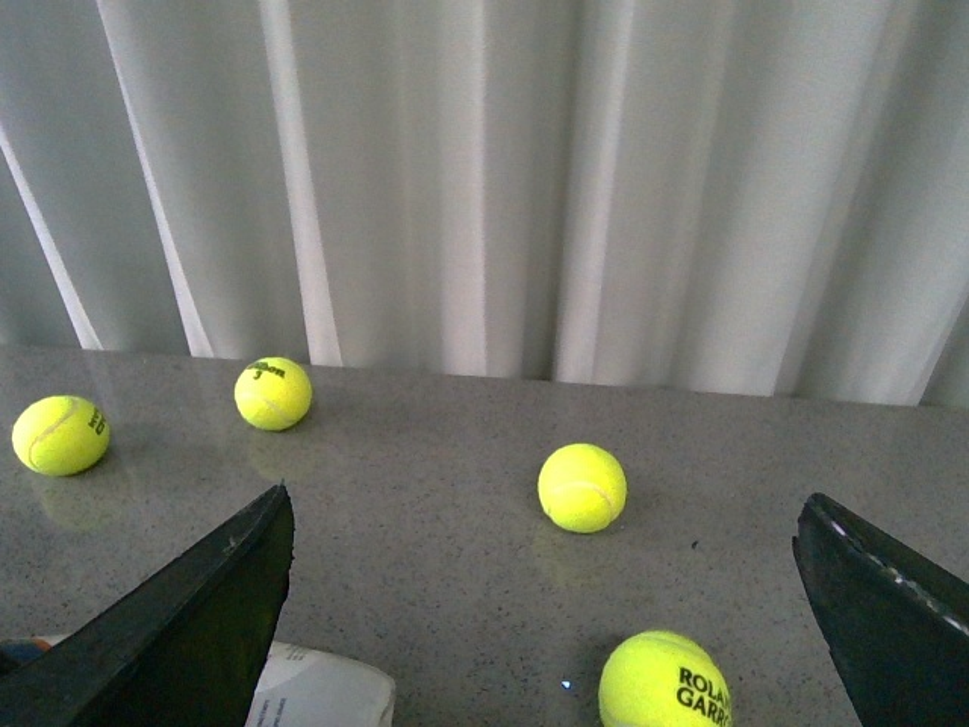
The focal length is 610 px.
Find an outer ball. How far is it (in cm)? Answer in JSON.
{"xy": [61, 433], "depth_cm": 49.0}
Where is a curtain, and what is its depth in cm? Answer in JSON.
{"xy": [606, 182], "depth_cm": 55.1}
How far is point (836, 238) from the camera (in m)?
0.592
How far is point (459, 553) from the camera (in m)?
0.451
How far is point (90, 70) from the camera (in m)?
0.553
